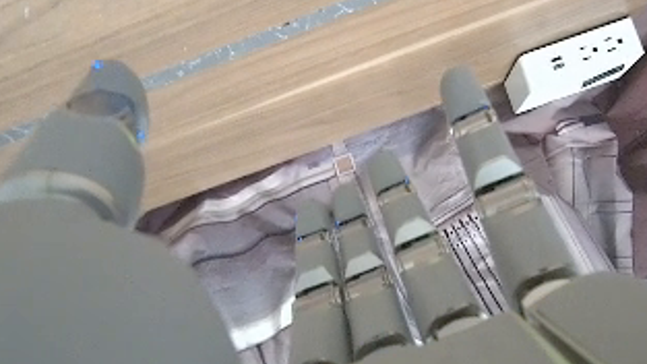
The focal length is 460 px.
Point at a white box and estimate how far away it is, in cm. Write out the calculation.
Position in the image: (577, 63)
Edges: (562, 37), (582, 92)
Size in pixels = sqrt((582 - 562)^2 + (92 - 37)^2) = 59 px
True size: about 6.9 cm
Depth = focal length * true size / size in pixels = 460 * 6.9 / 59 = 53.8 cm
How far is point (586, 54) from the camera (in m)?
0.535
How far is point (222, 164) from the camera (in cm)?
56.9
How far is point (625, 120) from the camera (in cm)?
61.3
